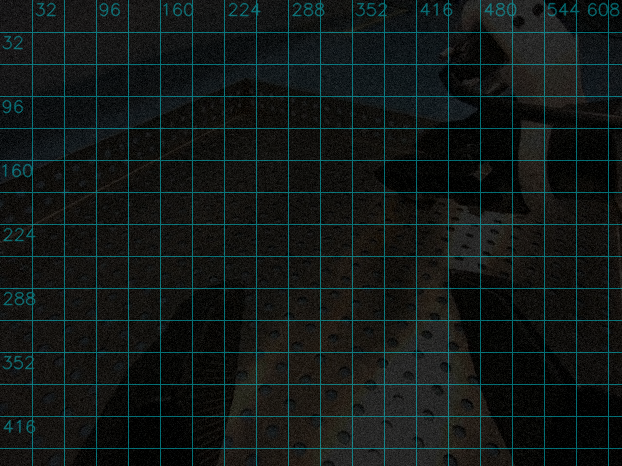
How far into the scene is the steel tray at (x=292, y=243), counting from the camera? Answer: 0.281 meters.
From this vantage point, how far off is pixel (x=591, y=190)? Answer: 0.179 meters.
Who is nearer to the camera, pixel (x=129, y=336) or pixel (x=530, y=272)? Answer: Pixel (x=129, y=336).
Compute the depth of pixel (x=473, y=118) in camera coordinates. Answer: 0.212 meters.
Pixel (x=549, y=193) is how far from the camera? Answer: 0.193 meters.
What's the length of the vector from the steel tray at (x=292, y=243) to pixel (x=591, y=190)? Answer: 0.180 meters.
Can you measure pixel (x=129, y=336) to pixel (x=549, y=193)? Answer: 0.241 meters.
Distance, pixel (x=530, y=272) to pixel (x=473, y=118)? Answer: 0.119 meters.
